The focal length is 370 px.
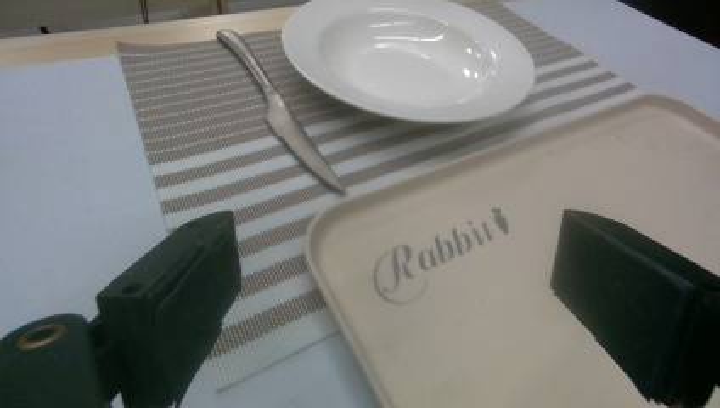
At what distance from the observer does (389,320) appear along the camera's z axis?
0.613 feet

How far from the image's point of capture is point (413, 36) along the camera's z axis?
0.363 metres

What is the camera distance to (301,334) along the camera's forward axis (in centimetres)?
18.0

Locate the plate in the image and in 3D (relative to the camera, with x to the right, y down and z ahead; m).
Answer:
[408, 55], at (0.046, -0.142, 0.351)

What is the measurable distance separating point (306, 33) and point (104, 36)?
0.725 ft

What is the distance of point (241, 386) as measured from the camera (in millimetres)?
163

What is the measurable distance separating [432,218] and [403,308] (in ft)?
0.210

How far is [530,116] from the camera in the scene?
31.8 cm

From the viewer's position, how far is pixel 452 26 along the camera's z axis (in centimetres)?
35.8

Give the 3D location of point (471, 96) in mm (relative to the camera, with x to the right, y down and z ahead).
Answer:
(90, -88, 299)

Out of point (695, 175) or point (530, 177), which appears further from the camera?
point (695, 175)

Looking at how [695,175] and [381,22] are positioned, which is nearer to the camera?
[695,175]

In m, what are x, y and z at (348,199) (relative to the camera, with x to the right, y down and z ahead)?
(-0.007, -0.003, 0.219)

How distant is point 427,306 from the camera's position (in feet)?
0.635

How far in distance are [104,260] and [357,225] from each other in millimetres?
137

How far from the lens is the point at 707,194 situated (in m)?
0.276

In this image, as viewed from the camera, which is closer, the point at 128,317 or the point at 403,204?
the point at 128,317

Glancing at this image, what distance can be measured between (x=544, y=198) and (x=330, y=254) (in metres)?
0.154
